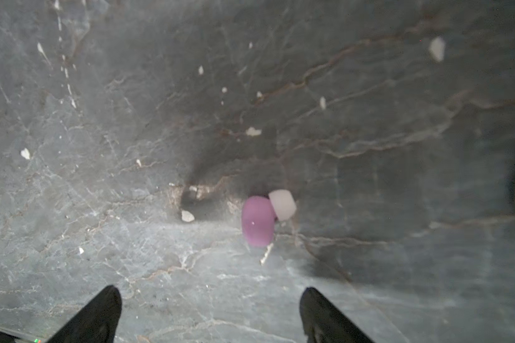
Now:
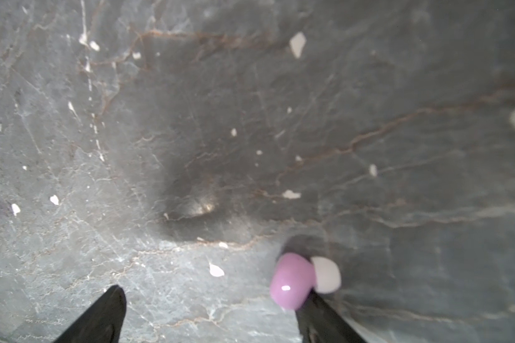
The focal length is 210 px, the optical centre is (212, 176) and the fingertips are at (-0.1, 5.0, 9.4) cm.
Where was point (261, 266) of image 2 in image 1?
[228, 207]
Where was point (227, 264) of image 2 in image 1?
[197, 208]
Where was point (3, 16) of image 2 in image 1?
out of view
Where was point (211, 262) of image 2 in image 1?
[182, 207]
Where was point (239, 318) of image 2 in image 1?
[208, 263]
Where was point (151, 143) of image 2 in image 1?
[122, 85]
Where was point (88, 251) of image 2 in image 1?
[62, 208]
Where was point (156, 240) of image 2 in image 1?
[129, 189]
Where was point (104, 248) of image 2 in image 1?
[78, 203]
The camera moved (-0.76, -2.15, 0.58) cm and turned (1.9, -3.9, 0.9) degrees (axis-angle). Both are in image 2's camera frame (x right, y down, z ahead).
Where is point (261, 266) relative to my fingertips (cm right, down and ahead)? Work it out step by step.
In image 1: (228, 207)
Lens distortion: small
With the camera's turn undone = (228, 207) rotated by (-1.9, 3.9, -0.9) degrees = (243, 214)
Shift in y = 214 − 266 = -52 px
Pixels from centre = 214 − 176 = 38 px
Depth = (focal length × move down − pixels from centre × move ahead) / shift = (210 × (-2.15) − 38 × 0.58) / (-52) = (-451.5 − 22.04) / (-52) = -473.54 / (-52) = 9.1 cm
Right of the camera ≈ 2.2 cm
Down from the camera ≈ 3.7 cm
From the fingertips = (right, down, depth) − fingertips = (2.2, 3.7, 9.1) − (-0.1, 5.0, 9.4) = (2.3, -1.3, -0.3) cm
If I closed now, would that point be between the fingertips? maybe
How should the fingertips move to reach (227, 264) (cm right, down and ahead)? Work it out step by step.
In image 1: (197, 208)
Lens distortion: small
With the camera's turn undone = (197, 208) rotated by (-1.9, 3.9, -0.9) degrees = (212, 215)
Shift in y = 215 − 264 = -49 px
Pixels from centre = 215 − 176 = 39 px
Depth = (focal length × move down − pixels from centre × move ahead) / shift = (210 × (-2.15) − 39 × 0.58) / (-49) = (-451.5 − 22.62) / (-49) = -474.12 / (-49) = 9.7 cm
Right of the camera ≈ 0.7 cm
Down from the camera ≈ 3.8 cm
From the fingertips = (right, down, depth) − fingertips = (0.7, 3.8, 9.7) − (-0.1, 5.0, 9.4) = (0.8, -1.2, 0.3) cm
If I closed now, would that point be between the fingertips? maybe
